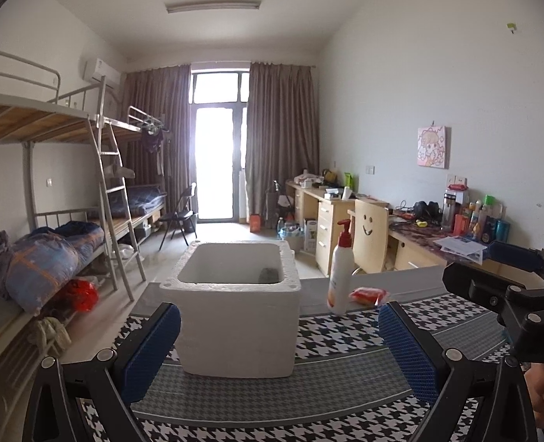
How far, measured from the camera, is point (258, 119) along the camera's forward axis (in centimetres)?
357.8

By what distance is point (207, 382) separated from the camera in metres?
0.28

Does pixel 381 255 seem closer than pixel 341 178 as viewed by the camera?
Yes

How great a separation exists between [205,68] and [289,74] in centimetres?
138.6

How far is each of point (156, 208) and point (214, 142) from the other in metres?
1.43

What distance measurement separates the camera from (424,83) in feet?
4.31

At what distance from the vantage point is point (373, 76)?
6.495 ft

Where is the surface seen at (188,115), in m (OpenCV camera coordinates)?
(-1.324, -1.677, 3.386)

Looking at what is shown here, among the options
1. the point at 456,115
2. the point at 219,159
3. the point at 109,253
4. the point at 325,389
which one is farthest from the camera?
the point at 219,159

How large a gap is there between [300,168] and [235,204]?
48.14 inches

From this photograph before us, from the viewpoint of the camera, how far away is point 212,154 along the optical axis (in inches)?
147.20

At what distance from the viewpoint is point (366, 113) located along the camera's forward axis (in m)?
2.25

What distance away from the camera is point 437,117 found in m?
1.27

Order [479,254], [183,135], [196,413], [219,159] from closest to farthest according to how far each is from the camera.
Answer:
1. [196,413]
2. [479,254]
3. [183,135]
4. [219,159]

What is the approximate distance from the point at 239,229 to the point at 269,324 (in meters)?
3.42

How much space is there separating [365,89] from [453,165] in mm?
1463

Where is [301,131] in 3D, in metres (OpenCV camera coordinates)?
(0.476, -1.461, 3.710)

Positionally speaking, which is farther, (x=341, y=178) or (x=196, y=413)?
(x=341, y=178)

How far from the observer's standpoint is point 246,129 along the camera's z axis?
141.96 inches

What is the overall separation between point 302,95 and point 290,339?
4.00 m

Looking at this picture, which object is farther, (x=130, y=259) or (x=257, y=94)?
(x=257, y=94)

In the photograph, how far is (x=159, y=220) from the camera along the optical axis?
9.701ft

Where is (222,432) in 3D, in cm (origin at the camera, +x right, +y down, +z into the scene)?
(-6.3, 25.5, 20.4)
